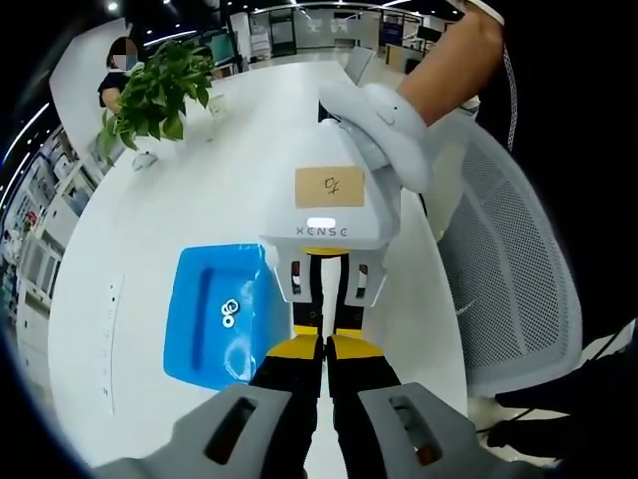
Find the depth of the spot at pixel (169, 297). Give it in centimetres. roughly 25.4 centimetres
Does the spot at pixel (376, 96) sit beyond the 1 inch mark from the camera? yes
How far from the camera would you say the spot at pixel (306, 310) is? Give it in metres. roughly 0.163 metres
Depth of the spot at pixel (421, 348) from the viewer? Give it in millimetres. roughly 212 millimetres
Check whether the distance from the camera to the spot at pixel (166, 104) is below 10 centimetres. no
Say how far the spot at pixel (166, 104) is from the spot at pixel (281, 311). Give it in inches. roughly 18.6 inches
